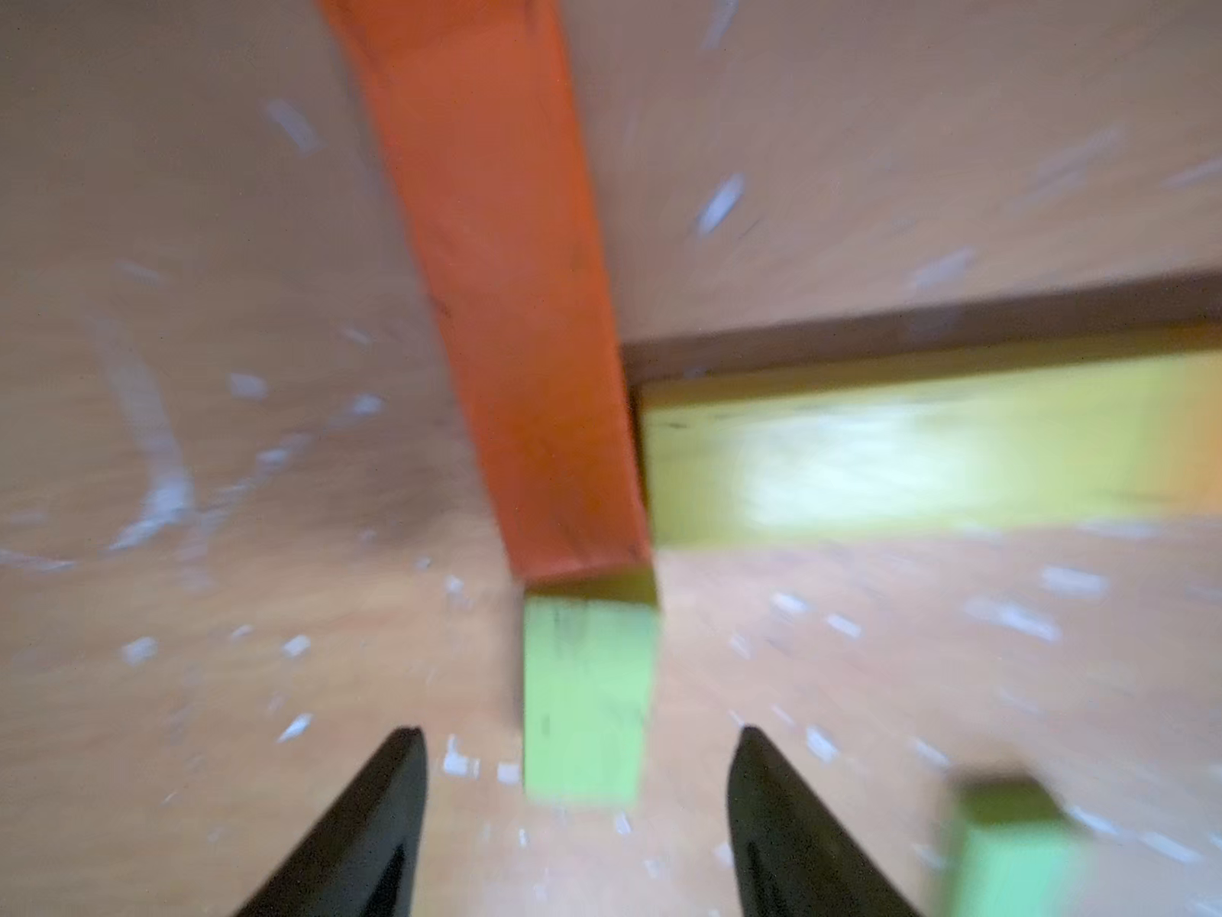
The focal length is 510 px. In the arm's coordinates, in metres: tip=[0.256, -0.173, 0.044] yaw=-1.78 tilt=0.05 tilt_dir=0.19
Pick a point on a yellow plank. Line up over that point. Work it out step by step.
Yellow plank: at (928, 453)
Where the gripper would land: (569, 663)
Offset right in the picture ≈ 0.067 m
Offset up in the picture ≈ 0.048 m
Picture right, in the arm's axes = (cos(yaw), sin(yaw)) = (cos(-1.78), sin(-1.78)) = (-0.208, -0.978)
Picture up, in the arm's axes = (-sin(yaw), cos(yaw)) = (0.978, -0.208)
Move = offset right × picture right + offset up × picture up = 0.067 × (-0.208, -0.978) + 0.048 × (0.978, -0.208) = (0.033, -0.076) m
Goal = tip + move = (0.256, -0.173) + (0.033, -0.076) = (0.289, -0.249) m
Distance to move = √(0.033² + (-0.076)²) = 0.083 m
Lined up before the move (within 0.02 m)? 0.083 ≥ 0.02, so no
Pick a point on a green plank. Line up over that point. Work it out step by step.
Green plank: at (586, 698)
Where the gripper would land: (569, 663)
Offset right in the picture ≈ 0.004 m
Offset up in the picture ≈ -0.009 m
Picture right, in the arm's axes = (cos(yaw), sin(yaw)) = (cos(-1.78), sin(-1.78)) = (-0.208, -0.978)
Picture up, in the arm's axes = (-sin(yaw), cos(yaw)) = (0.978, -0.208)
Move = offset right × picture right + offset up × picture up = 0.004 × (-0.208, -0.978) + (-0.009) × (0.978, -0.208) = (-0.010, -0.002) m
Goal = tip + move = (0.256, -0.173) + (-0.010, -0.002) = (0.246, -0.175) m
Distance to move = √((-0.010)² + (-0.002)²) = 0.010 m
Lined up before the move (within 0.02 m)? 0.010 < 0.02, so yes
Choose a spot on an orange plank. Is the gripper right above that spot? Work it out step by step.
Orange plank: at (490, 277)
Where the gripper would land: (569, 663)
Offset right in the picture ≈ -0.012 m
Offset up in the picture ≈ 0.077 m
Picture right, in the arm's axes = (cos(yaw), sin(yaw)) = (cos(-1.78), sin(-1.78)) = (-0.208, -0.978)
Picture up, in the arm's axes = (-sin(yaw), cos(yaw)) = (0.978, -0.208)
Move = offset right × picture right + offset up × picture up = -0.012 × (-0.208, -0.978) + 0.077 × (0.978, -0.208) = (0.078, -0.004) m
Goal = tip + move = (0.256, -0.173) + (0.078, -0.004) = (0.334, -0.177) m
Distance to move = √(0.078² + (-0.004)²) = 0.078 m
Lined up (within 0.02 m)? 0.078 ≥ 0.02, so no
